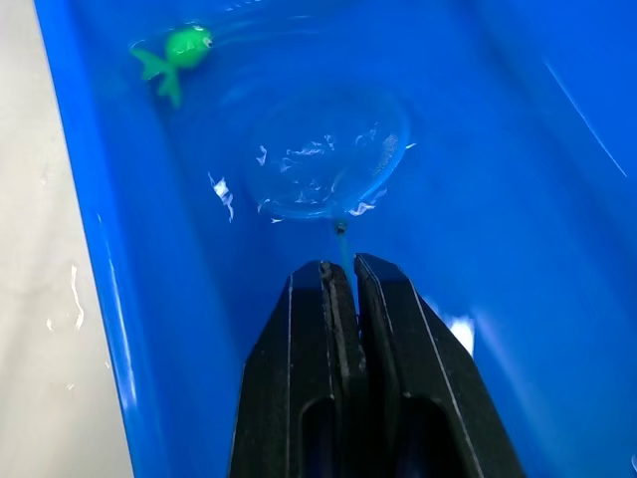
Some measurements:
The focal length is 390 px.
Q: distance camera the green fish at (178, 52)
A: Roughly 0.165 m.
Q: How far from the camera would you say the surface at (60, 328) is?
A: Roughly 0.158 m.
Q: Work out how far the surface at (257, 160) is from the camera's viewpoint.
A: Roughly 0.156 m.
Q: Estimate the distance between the camera and the surface at (22, 256).
A: Roughly 0.171 m.
Q: Give the depth of the surface at (530, 130) relative to the camera.
A: Roughly 0.162 m.
